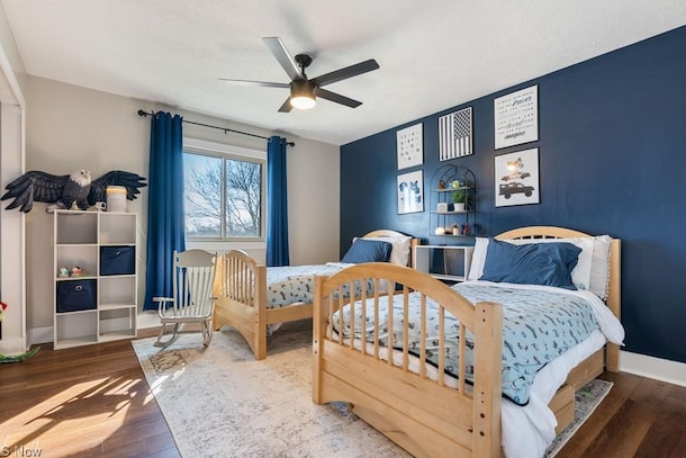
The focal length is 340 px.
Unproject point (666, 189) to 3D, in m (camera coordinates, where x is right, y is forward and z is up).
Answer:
(2.36, 2.49, 0.29)

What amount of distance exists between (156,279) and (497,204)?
3.76 m

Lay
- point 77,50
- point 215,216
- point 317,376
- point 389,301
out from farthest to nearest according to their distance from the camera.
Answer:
point 215,216 → point 77,50 → point 317,376 → point 389,301

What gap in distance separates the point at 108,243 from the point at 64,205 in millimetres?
535

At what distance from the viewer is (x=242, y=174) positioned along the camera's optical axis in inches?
184

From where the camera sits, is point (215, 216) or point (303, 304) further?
point (215, 216)

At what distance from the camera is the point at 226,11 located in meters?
2.26

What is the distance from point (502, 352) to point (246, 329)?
228cm

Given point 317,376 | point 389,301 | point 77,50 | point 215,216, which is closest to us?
point 389,301

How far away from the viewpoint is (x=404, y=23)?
2.38 meters

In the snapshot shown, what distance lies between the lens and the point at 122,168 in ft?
12.1

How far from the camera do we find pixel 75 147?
3416mm

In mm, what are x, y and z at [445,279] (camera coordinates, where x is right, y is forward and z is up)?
(1133, 3743, -557)

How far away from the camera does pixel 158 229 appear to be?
3744 millimetres

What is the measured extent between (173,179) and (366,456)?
11.5 feet

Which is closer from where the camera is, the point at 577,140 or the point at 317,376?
the point at 317,376

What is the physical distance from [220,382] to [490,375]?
1869 mm

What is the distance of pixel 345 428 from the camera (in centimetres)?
181

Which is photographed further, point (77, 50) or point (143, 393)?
point (77, 50)

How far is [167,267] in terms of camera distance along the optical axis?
3774 millimetres

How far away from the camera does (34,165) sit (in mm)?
3213

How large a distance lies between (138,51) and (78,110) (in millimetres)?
1261

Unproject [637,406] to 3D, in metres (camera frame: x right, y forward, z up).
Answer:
(1.80, 2.11, -1.09)
